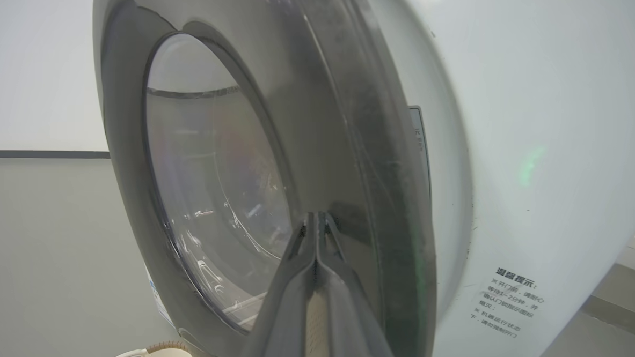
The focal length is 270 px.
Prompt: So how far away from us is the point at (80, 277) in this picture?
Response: 64.6 centimetres.

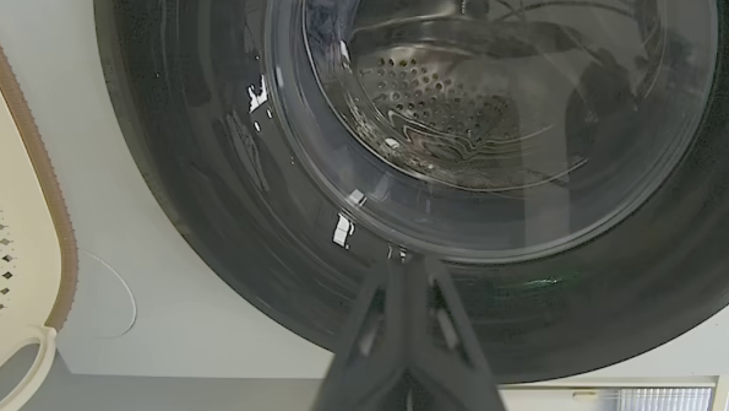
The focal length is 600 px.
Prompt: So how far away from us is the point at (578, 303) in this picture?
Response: 40.6 centimetres.

